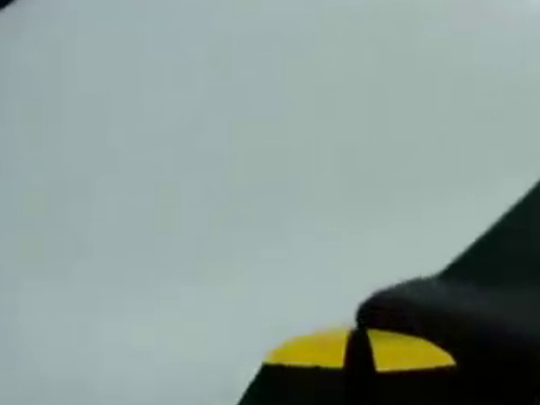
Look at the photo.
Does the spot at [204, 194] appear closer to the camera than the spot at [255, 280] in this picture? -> no
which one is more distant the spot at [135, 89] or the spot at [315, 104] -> the spot at [135, 89]
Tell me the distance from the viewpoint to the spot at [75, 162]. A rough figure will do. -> 8 inches
